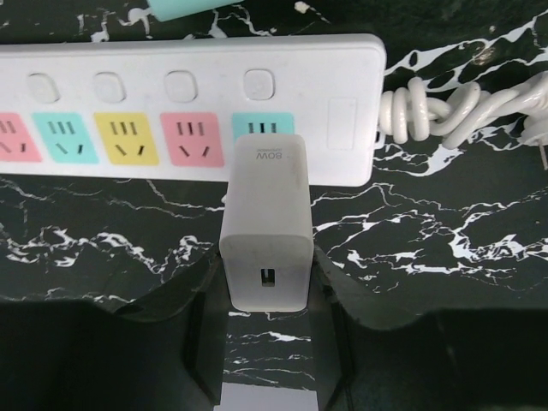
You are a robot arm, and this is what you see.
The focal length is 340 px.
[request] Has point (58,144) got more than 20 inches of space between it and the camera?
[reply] No.
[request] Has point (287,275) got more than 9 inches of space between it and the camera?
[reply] No.
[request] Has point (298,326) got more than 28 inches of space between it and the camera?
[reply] No.
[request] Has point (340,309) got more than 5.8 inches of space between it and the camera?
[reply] No.
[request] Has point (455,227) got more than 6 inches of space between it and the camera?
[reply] Yes.
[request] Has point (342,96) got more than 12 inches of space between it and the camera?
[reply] No.
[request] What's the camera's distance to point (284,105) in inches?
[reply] Roughly 6.8 inches.
